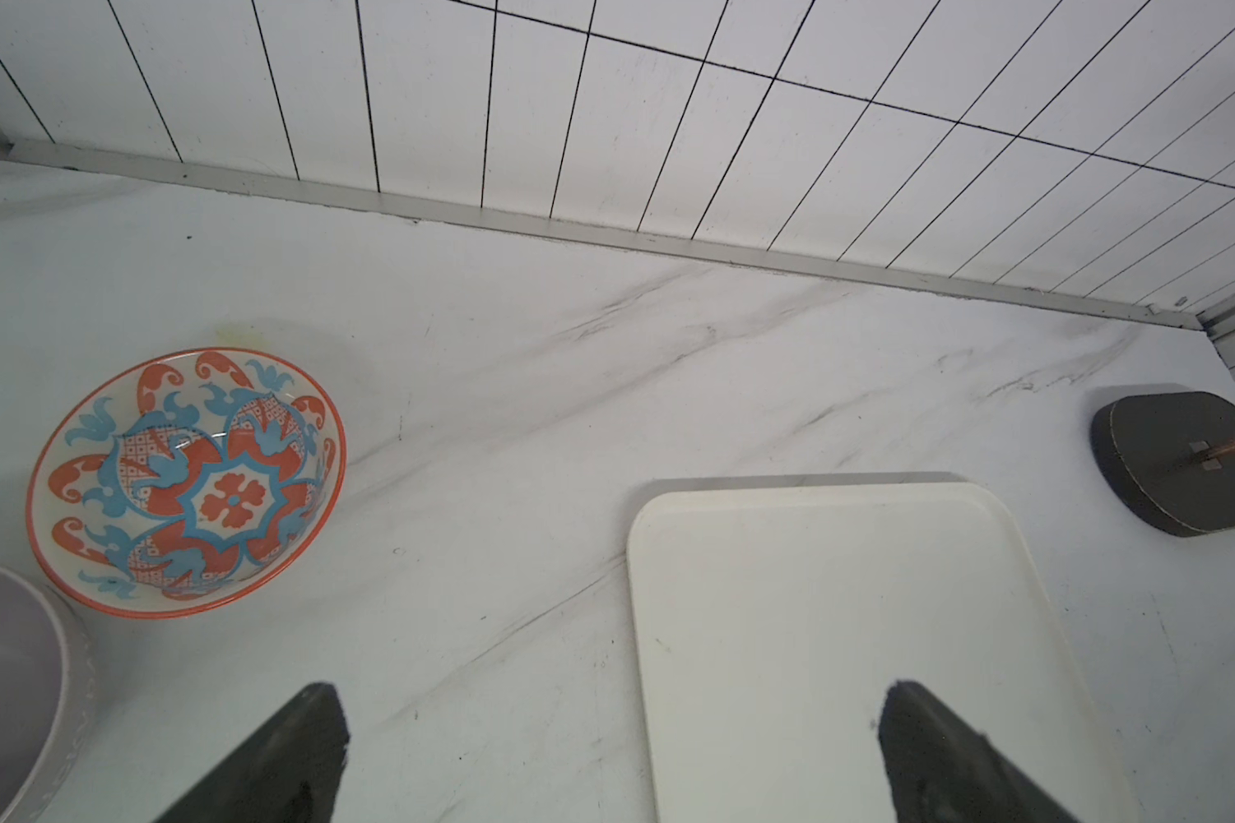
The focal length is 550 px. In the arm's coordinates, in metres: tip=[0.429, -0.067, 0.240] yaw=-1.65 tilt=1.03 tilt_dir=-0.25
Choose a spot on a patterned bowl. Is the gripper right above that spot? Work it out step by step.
Patterned bowl: pixel (184, 485)
Where the gripper would land: (479, 730)
Error right in the image ≈ -0.160 m
Error up in the image ≈ 0.101 m
Image right, in the arm's axes = (cos(yaw), sin(yaw)) = (cos(-1.65), sin(-1.65)) = (-0.079, -0.997)
Image up, in the arm's axes = (-sin(yaw), cos(yaw)) = (0.997, -0.079)
Move = error right · image right + error up · image up = -0.160 · (-0.079, -0.997) + 0.101 · (0.997, -0.079) = (0.113, 0.152) m
Target = tip + move = (0.429, -0.067) + (0.113, 0.152) = (0.542, 0.085) m
Length of the move = √(0.113² + 0.152²) = 0.189 m
Lined up (within 0.02 m)? 0.189 ≥ 0.02, so no
